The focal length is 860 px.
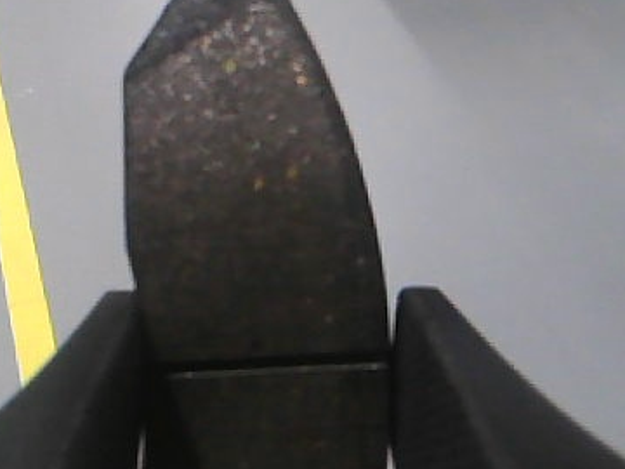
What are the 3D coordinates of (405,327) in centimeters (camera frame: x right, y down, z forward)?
(1.3, 1.2, 11.9)

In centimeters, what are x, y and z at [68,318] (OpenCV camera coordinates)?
(-36.7, 12.6, 129.4)

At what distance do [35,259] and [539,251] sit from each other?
35.79 inches

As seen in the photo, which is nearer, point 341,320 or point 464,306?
point 341,320

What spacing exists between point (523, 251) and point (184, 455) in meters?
1.564

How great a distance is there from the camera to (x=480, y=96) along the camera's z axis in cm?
194.5

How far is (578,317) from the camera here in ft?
5.086

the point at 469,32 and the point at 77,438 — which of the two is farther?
the point at 469,32

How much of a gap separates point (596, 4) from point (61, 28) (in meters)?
1.475

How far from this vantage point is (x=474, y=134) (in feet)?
6.059

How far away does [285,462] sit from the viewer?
0.400ft

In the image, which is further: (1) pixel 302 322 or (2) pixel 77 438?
(1) pixel 302 322

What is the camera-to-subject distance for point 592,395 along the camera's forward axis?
4.731 ft

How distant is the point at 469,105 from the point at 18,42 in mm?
987

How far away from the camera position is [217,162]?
11.8 cm

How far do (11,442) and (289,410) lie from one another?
0.139 feet

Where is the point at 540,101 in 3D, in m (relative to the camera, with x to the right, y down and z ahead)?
(0.528, -0.308, 1.987)

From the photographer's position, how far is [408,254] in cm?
156.0

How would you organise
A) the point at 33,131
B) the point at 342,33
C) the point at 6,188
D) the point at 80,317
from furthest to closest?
the point at 342,33 > the point at 33,131 > the point at 6,188 > the point at 80,317

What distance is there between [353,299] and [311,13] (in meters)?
1.962

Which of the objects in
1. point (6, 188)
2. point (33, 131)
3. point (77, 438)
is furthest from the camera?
point (33, 131)

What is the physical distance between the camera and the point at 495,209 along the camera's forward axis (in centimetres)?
169.6

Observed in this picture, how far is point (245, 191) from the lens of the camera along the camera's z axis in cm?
11.7
